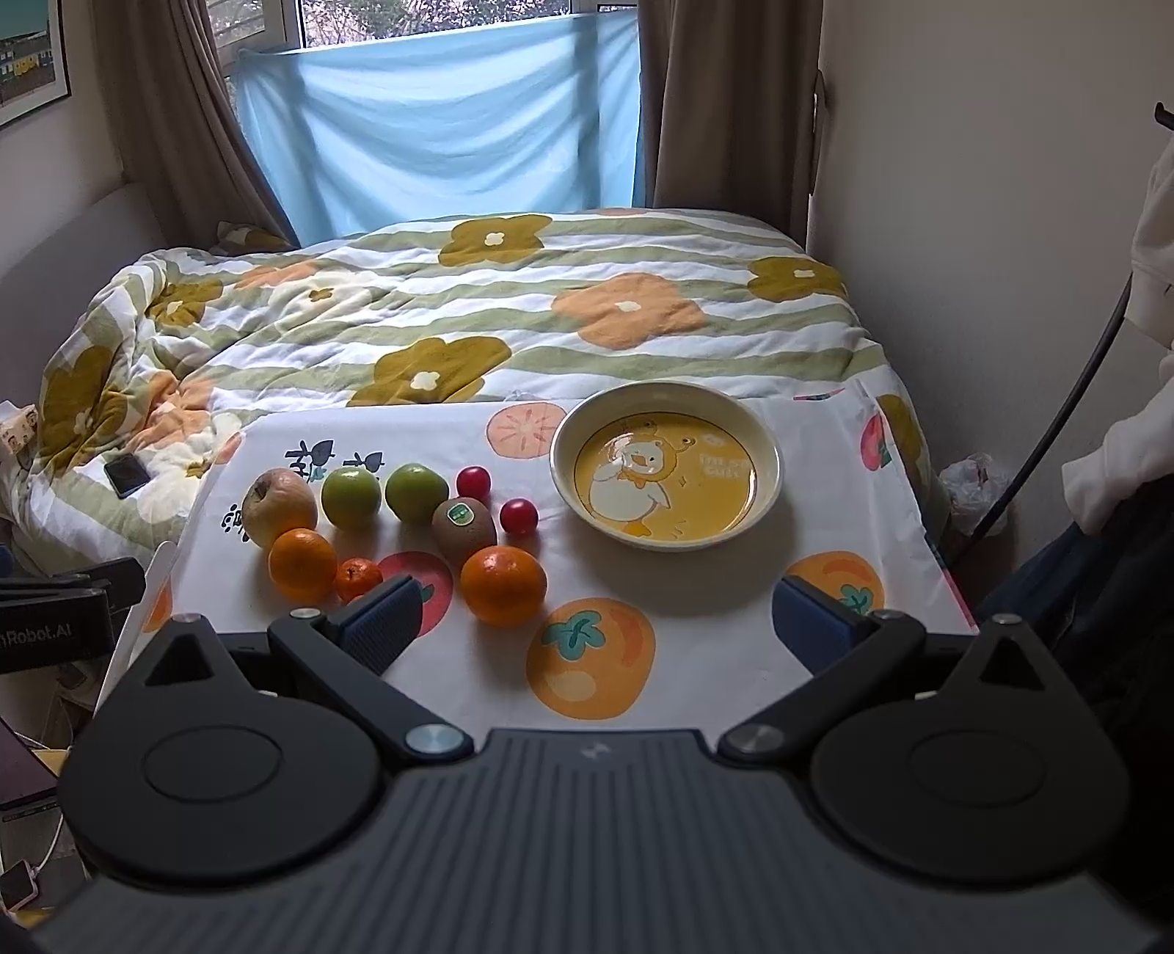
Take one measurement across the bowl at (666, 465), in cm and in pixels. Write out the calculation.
Physical span ≈ 20.1 cm
Edges: (550, 465), (781, 465)
Apparent span = 781 − 550 = 231 px
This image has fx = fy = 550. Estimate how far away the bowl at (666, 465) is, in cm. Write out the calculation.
Distance from the camera = focal length × physical span ÷ apparent span = 550 × 20.1 ÷ 231 = 47.9 cm
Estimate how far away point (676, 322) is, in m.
1.030
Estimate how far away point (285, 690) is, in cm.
7.9
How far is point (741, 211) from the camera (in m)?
1.566
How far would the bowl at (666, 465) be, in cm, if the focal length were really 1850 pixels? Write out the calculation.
Distance from the camera = focal length × physical span ÷ apparent span = 1850 × 20.1 ÷ 231 = 161.0 cm
